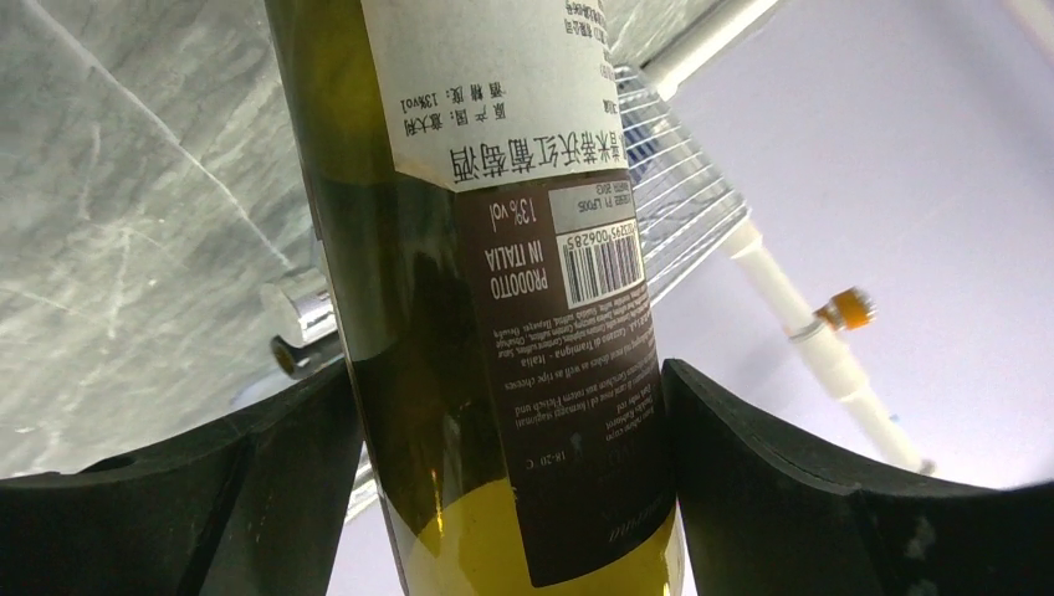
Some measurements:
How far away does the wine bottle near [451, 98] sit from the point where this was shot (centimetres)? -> Approximately 10 cm.
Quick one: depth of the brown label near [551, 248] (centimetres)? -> I'd say 10 cm.
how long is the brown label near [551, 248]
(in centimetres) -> My estimate is 8 cm.
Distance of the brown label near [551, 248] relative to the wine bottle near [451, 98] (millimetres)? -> Roughly 33 mm in a straight line.
